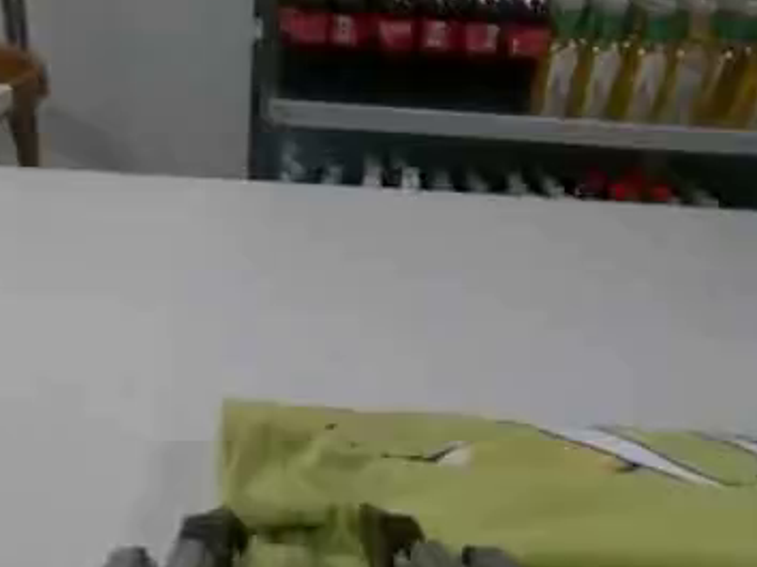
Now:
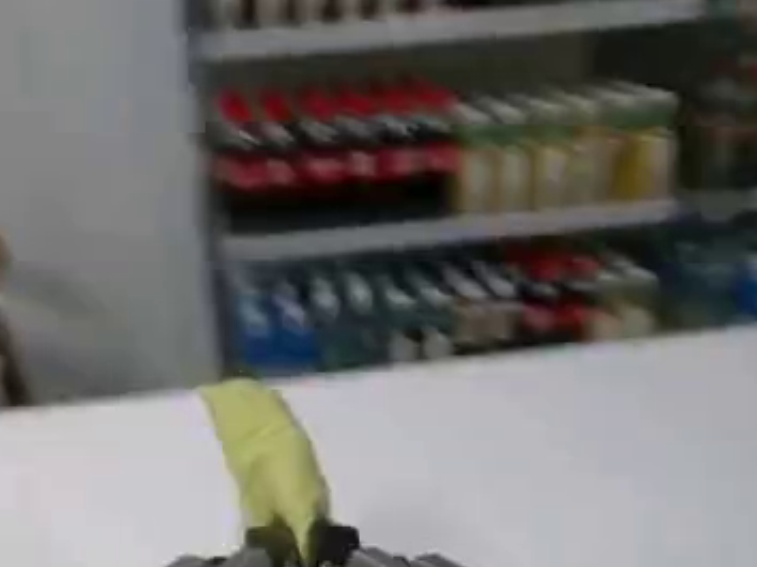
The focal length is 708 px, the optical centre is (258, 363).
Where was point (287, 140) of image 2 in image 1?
out of view
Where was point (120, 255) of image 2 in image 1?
[171, 121]
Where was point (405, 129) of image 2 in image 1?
[488, 1]
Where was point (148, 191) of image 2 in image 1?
[210, 55]
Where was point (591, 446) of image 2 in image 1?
[616, 275]
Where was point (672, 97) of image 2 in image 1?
out of view
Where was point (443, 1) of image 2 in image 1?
out of view
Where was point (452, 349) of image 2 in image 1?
hidden
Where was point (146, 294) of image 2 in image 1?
[191, 168]
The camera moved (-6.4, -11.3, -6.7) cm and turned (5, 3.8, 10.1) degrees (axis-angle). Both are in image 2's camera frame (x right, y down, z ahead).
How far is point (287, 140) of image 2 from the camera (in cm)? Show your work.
Match in image 1: out of view, so can't triangulate
Depth ≈ 129.0 cm
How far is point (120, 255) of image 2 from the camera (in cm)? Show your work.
Match in image 1: (171, 121)
Lens distortion: small
Without the rotation = (171, 121) rotated by (-5, -3.8, -10.1) degrees = (90, 208)
Shift in y = 208 - 255 = -47 px
Pixels from centre = 208 - 363 = -155 px
Depth = (focal length * move down - pixels from centre * move ahead) / shift = (708 * (-11.3) - (-155) * (-6.7)) / (-47) = (-8000.4 - 1038.5) / (-47) = -9038.9 / (-47) = 192.3 cm
